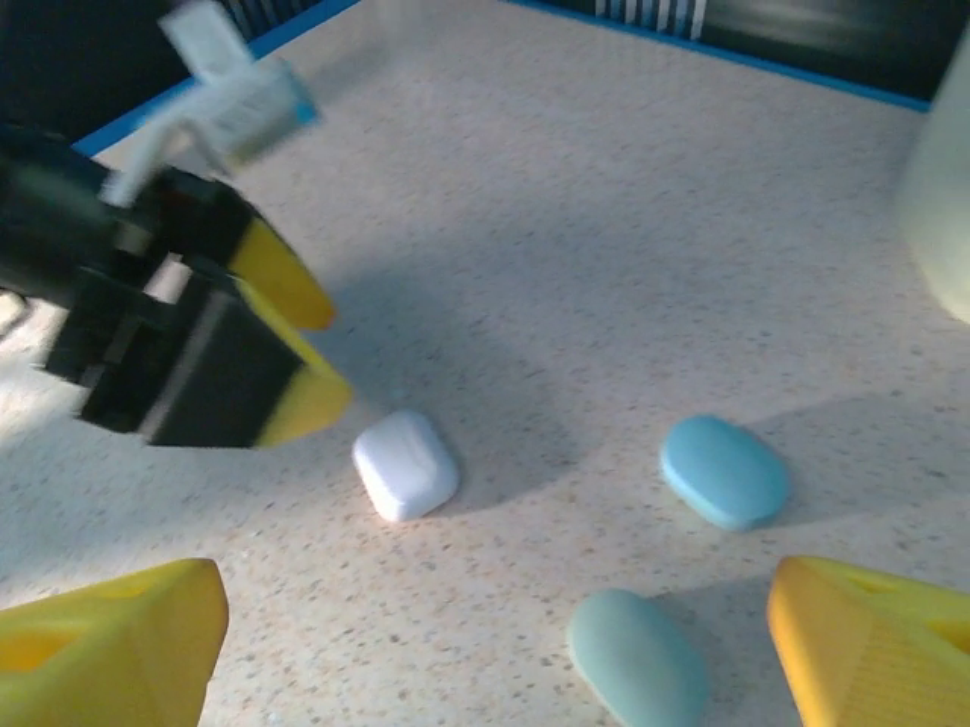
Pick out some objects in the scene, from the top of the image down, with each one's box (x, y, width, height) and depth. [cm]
1. white rectangular soap: [353, 410, 106, 111]; 30.2 cm
2. blue oval soap: [661, 415, 129, 115]; 27.2 cm
3. blue oval soap: [567, 589, 142, 138]; 23.2 cm

